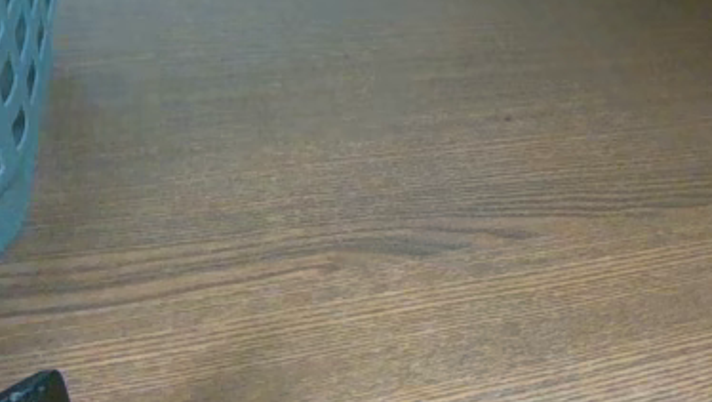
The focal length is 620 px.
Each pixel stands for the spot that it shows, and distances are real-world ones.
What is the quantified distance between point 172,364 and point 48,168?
0.133m

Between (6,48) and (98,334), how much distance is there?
0.383ft

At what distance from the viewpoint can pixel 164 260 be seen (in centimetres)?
28.2

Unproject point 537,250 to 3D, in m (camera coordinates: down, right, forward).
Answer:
(0.024, 0.089, 0.298)

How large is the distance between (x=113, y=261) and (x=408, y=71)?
211 mm

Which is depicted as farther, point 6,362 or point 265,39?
point 265,39

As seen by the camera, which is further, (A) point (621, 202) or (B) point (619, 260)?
(A) point (621, 202)

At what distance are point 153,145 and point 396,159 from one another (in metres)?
0.129

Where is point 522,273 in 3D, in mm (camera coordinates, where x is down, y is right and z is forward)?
(34, 79, 288)

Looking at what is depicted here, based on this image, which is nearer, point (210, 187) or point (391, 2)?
point (210, 187)

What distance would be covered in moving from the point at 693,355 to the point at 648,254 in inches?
2.20

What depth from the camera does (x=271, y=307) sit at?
269mm

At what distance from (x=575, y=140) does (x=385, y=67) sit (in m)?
0.127

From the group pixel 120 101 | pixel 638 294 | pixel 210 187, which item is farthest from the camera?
pixel 120 101

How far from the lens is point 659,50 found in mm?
434

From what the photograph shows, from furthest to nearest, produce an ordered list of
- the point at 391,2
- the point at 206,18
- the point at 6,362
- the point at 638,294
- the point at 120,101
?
the point at 391,2 → the point at 206,18 → the point at 120,101 → the point at 638,294 → the point at 6,362

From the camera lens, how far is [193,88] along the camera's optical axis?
0.368 meters

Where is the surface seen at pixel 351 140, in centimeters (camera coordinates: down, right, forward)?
(-3.4, -0.2, 34.4)

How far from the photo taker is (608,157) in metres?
0.349

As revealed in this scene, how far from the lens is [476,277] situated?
285 mm

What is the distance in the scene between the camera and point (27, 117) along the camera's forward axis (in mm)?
283

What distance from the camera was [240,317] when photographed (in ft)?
0.867

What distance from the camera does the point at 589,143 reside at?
1.168 ft
